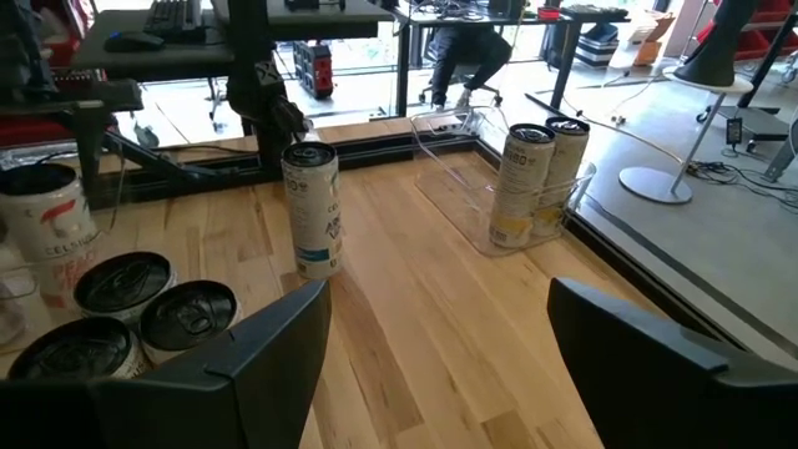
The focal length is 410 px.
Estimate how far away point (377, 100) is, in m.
3.252
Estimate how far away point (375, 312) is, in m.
0.454
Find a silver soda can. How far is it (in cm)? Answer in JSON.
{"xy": [530, 137], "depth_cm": 47.0}
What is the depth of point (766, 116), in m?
3.137
